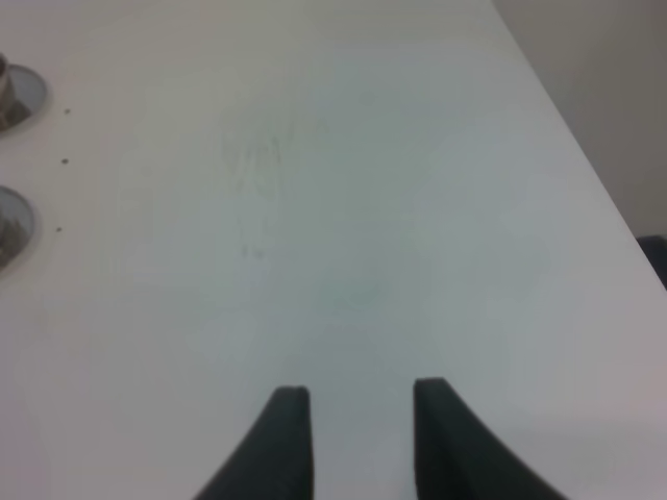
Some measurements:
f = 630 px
What is the direct line distance between the spot at pixel <550, 222> and the spot at pixel <501, 24> (centimeters)? Spell it out.

twenty-eight centimetres

Where along the depth axis is the spot at pixel <387, 343>, counting from the camera (centimeters)? Spell it out.

forty-three centimetres

Looking at this photo, is the spot at pixel <2, 108> farther from the camera than the spot at pixel <117, 450>? Yes or no?

yes

Is the spot at pixel <550, 222> nearer to the point the photo was taken from than the spot at pixel <51, 301>? Yes or no?

no

Distance to the spot at pixel <501, 24> exceeds distance to the spot at pixel <437, 431> by how much (centimeters)? Spell it out.

fifty-nine centimetres

